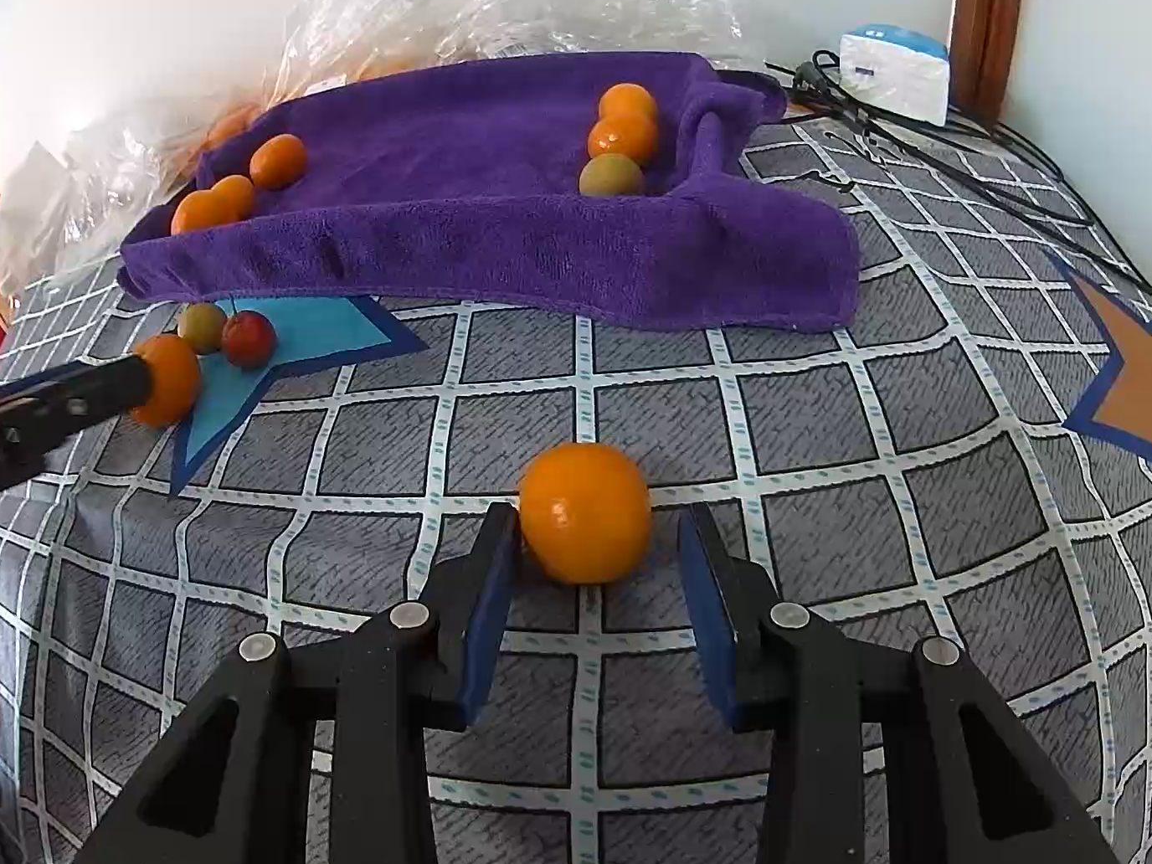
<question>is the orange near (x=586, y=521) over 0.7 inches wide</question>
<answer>yes</answer>
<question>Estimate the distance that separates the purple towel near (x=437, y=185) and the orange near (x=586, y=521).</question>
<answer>~8.0 inches</answer>
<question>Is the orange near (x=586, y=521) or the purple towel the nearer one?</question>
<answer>the orange</answer>
